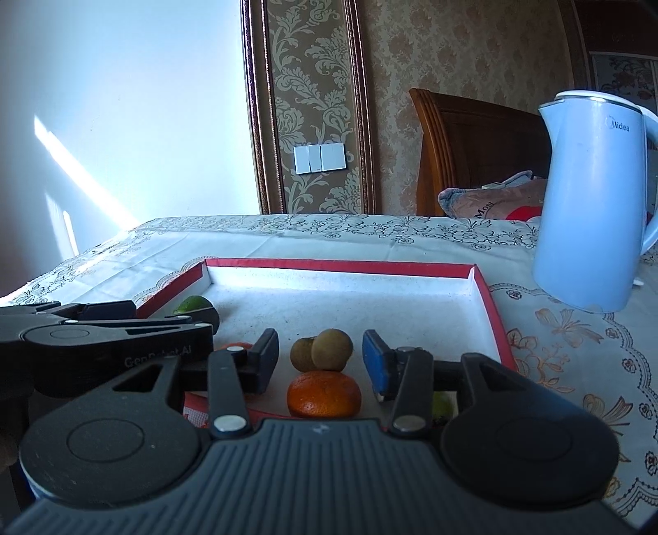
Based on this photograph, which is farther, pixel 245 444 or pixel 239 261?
pixel 239 261

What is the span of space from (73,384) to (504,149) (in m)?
1.623

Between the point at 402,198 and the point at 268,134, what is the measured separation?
0.609 metres

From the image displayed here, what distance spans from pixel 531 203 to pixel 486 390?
122.8cm

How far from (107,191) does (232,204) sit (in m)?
0.437

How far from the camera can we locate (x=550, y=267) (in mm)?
279

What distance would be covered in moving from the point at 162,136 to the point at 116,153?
16.9 cm

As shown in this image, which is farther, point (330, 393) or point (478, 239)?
point (478, 239)

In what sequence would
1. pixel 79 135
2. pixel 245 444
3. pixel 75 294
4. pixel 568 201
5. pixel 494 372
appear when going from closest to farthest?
pixel 245 444
pixel 494 372
pixel 568 201
pixel 75 294
pixel 79 135

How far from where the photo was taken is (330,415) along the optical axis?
15.7 cm

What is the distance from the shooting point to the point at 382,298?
0.306 m

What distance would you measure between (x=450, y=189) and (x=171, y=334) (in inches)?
44.51

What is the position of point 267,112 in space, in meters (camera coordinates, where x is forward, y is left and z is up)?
(0.852, 0.161, 0.452)

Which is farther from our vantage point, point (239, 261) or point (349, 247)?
point (349, 247)

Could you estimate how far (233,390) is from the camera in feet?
0.225

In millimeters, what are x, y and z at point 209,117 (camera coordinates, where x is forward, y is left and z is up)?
(839, 343, 444)

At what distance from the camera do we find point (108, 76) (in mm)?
681

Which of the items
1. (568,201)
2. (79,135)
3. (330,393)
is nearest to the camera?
(330,393)

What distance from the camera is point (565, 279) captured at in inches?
10.12

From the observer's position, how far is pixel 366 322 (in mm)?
274

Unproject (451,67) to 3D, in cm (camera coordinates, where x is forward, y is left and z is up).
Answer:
(110.6, -60.3, 88.5)

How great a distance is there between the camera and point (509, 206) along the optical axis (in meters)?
0.899

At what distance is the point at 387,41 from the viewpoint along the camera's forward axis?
963 mm
